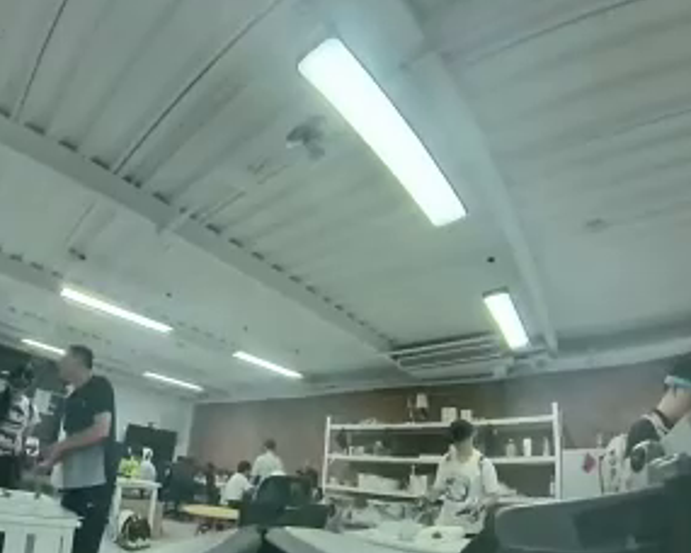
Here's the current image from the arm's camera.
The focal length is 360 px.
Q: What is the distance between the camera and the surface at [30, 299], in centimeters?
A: approx. 327.9 cm
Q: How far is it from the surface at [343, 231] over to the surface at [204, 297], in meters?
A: approx. 1.800 m
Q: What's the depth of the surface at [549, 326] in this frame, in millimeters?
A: approx. 3639 mm
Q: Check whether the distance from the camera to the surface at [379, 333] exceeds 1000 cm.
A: no
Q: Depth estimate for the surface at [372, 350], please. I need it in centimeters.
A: approx. 442.7 cm
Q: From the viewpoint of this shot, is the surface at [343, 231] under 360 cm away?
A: yes
